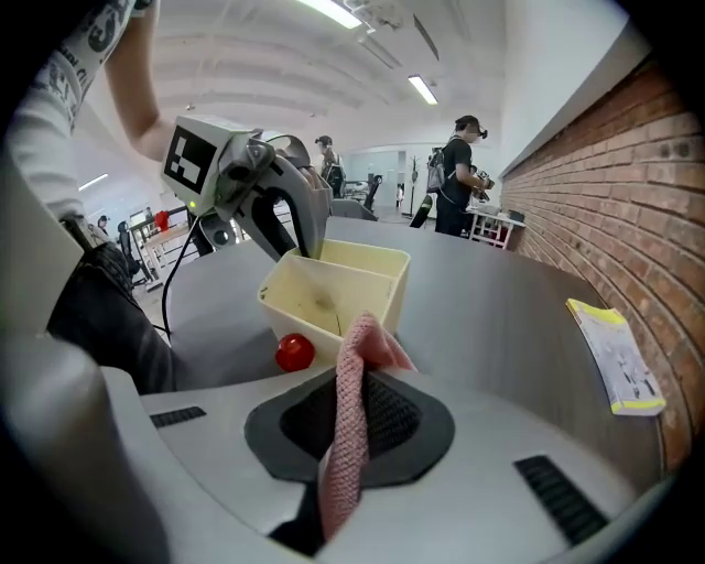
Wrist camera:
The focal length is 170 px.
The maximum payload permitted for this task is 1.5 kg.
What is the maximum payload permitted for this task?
The maximum payload permitted for this task is 1.5 kg.
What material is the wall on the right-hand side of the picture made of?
Red brick
Of pixel (354, 282) and the pink cloth seen at (350, 419), which sits deeper in the scene?
pixel (354, 282)
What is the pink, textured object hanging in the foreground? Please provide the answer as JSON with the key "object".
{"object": "cloth"}
Tell me the distance from the viewpoint to the small red ball seen at (293, 350). [cm]
13.3
How far does the camera sit from the box seen at (337, 289)? [cm]
16.9
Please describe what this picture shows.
A wide-angle view from a gripper shows a pink cloth held near a pale yellow container and a red object on a grey table, with a second gripper reaching in and people in the background of a large room.
